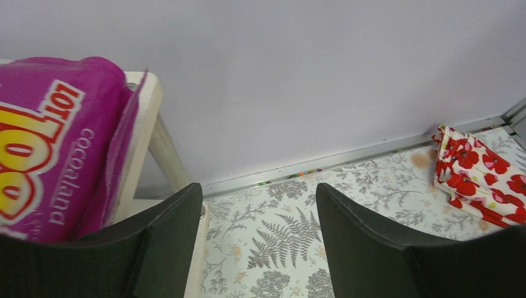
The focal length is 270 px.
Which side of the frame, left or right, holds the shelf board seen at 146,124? Left.
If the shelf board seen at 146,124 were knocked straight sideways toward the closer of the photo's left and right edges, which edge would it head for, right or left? Left.
